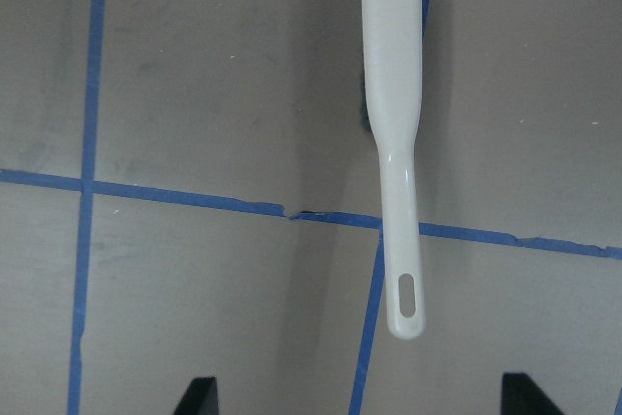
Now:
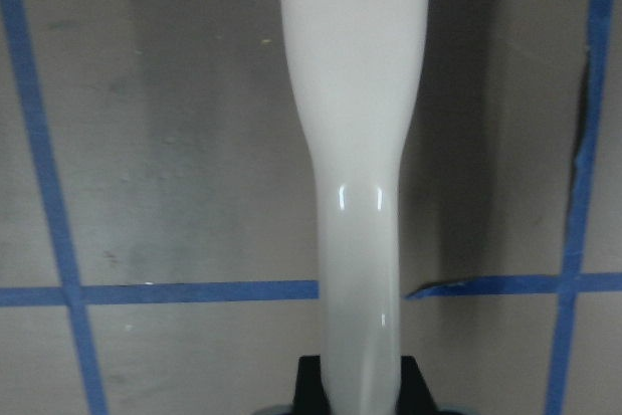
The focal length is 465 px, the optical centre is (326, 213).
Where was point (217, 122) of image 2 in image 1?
[195, 96]
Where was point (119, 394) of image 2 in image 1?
[99, 257]
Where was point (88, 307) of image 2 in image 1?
[94, 195]
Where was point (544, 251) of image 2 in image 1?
[370, 203]
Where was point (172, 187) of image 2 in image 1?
[162, 129]
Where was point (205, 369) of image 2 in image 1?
[158, 247]
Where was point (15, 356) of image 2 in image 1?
[39, 220]
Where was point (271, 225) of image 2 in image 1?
[216, 161]
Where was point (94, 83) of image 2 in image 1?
[131, 63]
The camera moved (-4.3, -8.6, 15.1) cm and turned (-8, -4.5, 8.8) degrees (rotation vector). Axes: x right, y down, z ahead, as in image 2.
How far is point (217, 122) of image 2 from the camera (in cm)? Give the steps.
Same point in image 1: (195, 96)
Lens distortion: small
With the camera's turn undone = (195, 96) rotated by (8, 4.5, -8.8) degrees = (207, 47)
Shift in y = 47 - 122 = -75 px
Pixels from centre = 47 - 213 = -166 px
Depth = (focal length * move down - pixels from centre * move ahead) / shift = (465 * (-8.6) - (-166) * 15.1) / (-75) = (-3999 - (-2506.6)) / (-75) = -1492.4 / (-75) = 19.9 cm
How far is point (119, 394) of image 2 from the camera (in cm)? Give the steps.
Same point in image 1: (99, 257)
Lens distortion: small
With the camera's turn undone = (99, 257) rotated by (8, 4.5, -8.8) degrees = (148, 222)
Shift in y = 222 - 394 = -172 px
Pixels from centre = 222 - 213 = 9 px
Depth = (focal length * move down - pixels from centre * move ahead) / shift = (465 * (-8.6) - 9 * 15.1) / (-172) = (-3999 - 135.9) / (-172) = -4134.9 / (-172) = 24.0 cm
